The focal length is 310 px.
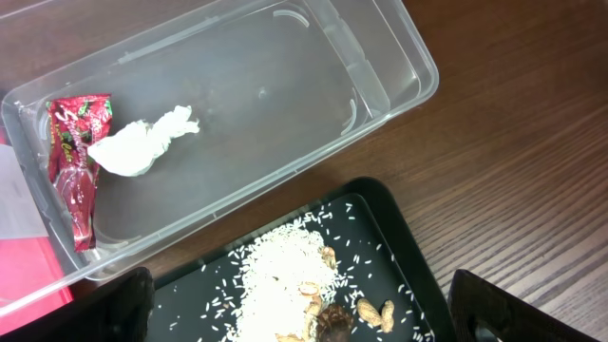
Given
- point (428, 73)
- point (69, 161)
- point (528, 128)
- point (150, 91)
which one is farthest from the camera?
point (528, 128)

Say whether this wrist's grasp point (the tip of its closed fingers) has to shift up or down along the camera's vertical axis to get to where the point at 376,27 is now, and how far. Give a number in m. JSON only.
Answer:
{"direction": "up", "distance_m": 0.150}

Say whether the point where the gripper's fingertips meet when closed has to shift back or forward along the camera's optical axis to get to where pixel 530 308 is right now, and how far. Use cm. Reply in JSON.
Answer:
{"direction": "back", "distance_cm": 2.6}

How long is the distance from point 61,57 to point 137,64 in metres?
0.07

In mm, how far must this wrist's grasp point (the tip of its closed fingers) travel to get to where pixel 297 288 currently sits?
194

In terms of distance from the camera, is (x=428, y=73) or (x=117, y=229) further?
(x=117, y=229)

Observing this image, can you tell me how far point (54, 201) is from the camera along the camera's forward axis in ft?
0.85

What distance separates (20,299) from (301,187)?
23.3 cm

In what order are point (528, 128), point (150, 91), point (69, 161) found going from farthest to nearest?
1. point (528, 128)
2. point (150, 91)
3. point (69, 161)

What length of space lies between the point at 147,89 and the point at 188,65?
45 millimetres

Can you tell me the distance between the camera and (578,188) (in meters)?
0.33

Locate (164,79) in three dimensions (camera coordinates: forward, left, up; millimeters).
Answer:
(296, 132, 88)

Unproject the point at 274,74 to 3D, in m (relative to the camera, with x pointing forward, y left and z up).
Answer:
(0.309, 0.027, 0.096)

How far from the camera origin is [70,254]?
25.3cm

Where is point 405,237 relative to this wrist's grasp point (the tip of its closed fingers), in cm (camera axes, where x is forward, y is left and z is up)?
(16.9, -8.9, -2.3)

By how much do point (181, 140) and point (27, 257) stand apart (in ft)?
0.52

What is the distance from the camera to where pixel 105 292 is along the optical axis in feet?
0.24

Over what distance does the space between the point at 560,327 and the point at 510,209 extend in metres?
0.30

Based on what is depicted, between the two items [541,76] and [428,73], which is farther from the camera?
[541,76]

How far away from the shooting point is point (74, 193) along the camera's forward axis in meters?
0.26

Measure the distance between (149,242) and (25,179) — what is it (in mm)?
158

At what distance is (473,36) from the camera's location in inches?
13.61

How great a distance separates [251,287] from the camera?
27.2cm

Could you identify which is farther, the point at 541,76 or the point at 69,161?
the point at 541,76

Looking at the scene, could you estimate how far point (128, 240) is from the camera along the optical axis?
10.56 inches

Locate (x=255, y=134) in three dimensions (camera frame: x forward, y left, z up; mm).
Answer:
(297, 44, 34)

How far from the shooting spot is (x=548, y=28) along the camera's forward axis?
0.36m
